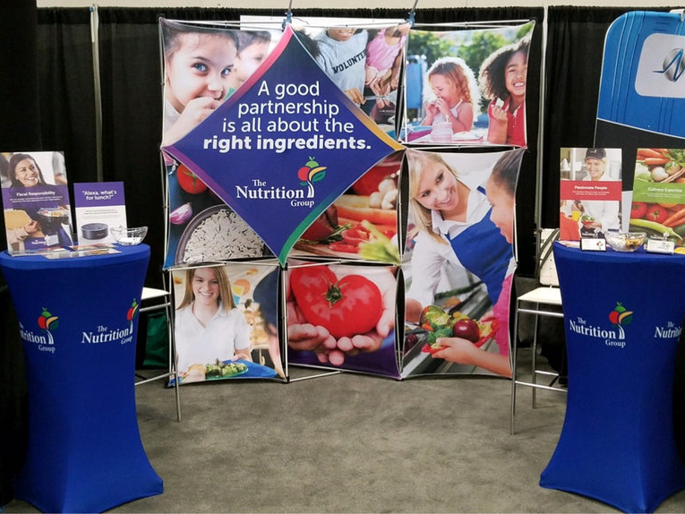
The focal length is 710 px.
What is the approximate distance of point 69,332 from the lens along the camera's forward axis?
2.52 m

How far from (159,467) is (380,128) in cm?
211

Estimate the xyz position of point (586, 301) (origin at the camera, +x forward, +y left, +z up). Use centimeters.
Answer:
(262, -89, -16)

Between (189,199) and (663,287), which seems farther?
(189,199)

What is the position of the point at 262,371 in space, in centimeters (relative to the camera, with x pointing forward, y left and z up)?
(417, 47, -67)

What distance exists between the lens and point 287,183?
3.94 metres

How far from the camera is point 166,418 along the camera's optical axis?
366 centimetres

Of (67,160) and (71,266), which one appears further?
(67,160)

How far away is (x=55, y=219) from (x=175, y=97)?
141cm

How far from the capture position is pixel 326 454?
321 centimetres

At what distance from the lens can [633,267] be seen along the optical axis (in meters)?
2.48

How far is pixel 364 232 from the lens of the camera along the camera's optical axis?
4.17 metres

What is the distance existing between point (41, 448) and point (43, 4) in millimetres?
3248

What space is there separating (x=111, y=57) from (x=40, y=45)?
1.44 ft

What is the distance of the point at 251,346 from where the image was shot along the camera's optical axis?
4175mm

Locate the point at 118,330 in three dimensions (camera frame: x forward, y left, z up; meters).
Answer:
(2.63, 0.83, -0.27)

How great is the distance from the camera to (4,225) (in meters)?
3.05

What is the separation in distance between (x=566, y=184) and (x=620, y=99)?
851 mm

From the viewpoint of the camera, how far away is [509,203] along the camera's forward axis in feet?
13.3

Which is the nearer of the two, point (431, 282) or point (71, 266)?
point (71, 266)

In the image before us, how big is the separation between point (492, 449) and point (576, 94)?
98.9 inches
